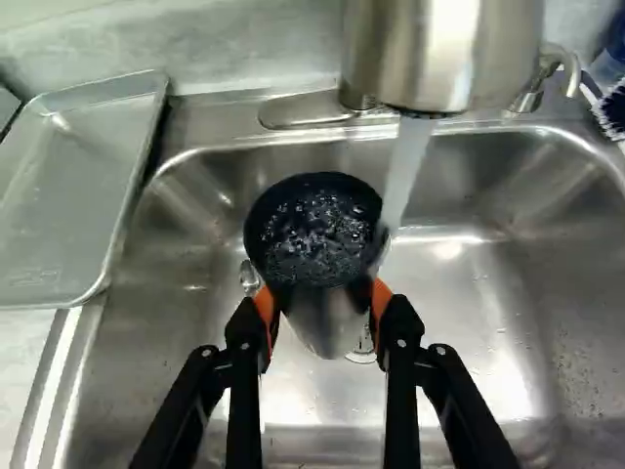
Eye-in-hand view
The inset metal sink at pixel column 479, row 333 — depth (cm)? -> 37.1 cm
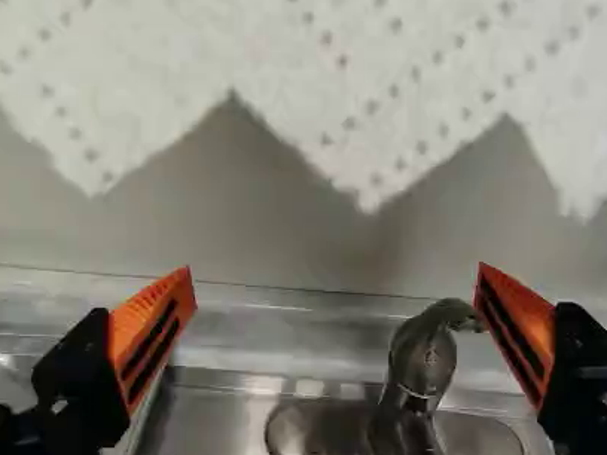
Pixel column 212, row 418 — depth (cm)? -> 41.4 cm
